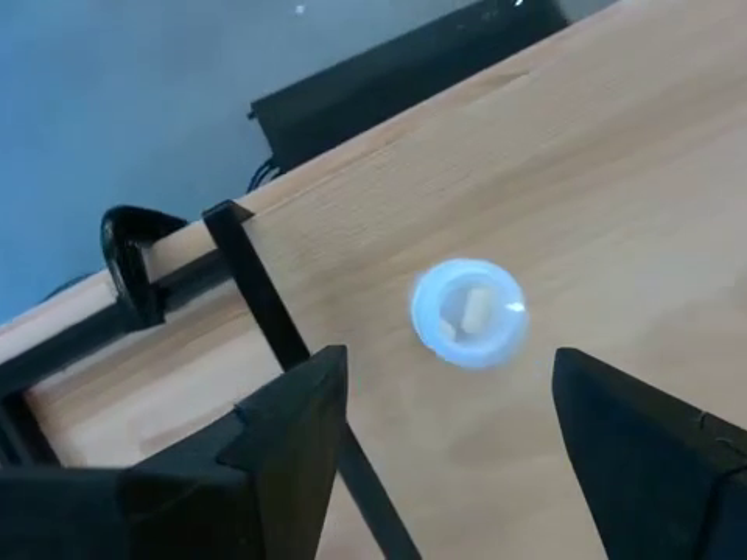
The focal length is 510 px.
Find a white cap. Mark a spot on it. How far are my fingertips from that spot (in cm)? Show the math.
Where the fingertips would meet: at (460, 372), depth: about 11.0 cm
White cap: at (467, 301), depth: about 20.7 cm
Ahead = object depth - fingertip depth = 20.7 - 11.0 = 9.7 cm
Right of the fingertips: about 1.2 cm
Down from the fingertips: about -1.2 cm
Straight-line distance = sqrt(ahead^2 + right^2 + down^2) = sqrt(9.7^2 + 1.2^2 + (-1.2)^2) = 9.8 cm
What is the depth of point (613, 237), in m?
0.21
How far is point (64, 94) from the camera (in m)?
1.22
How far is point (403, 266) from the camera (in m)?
0.21
